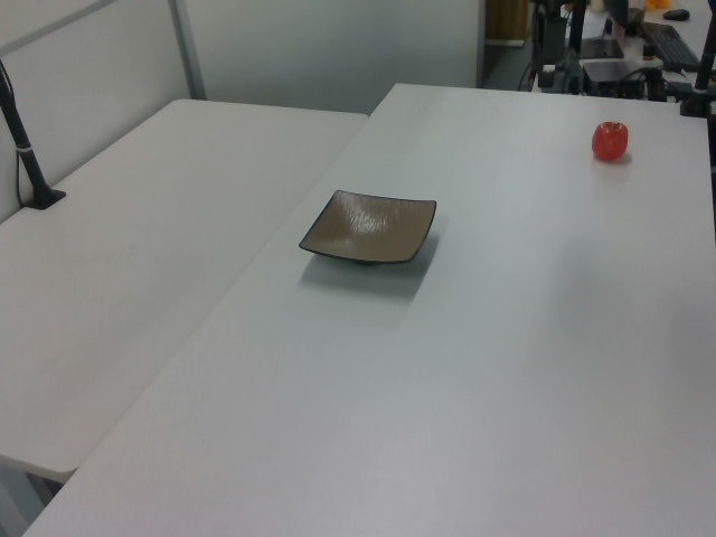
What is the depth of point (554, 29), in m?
0.957
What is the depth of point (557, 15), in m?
0.975
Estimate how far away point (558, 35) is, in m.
0.959
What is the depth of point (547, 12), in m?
0.976
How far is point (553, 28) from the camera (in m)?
0.956
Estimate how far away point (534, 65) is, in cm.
109.8
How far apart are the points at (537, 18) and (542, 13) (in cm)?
1.4
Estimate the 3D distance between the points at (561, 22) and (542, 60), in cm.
6.1
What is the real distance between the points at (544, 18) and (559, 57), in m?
0.066
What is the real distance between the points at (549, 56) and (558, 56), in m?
0.012
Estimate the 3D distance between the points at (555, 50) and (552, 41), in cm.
3.3
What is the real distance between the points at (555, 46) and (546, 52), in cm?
3.3
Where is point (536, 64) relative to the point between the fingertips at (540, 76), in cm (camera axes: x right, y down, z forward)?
0.2, -2.9, 3.3
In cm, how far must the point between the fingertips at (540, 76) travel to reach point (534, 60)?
4.5
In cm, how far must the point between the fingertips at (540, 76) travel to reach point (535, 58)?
4.6
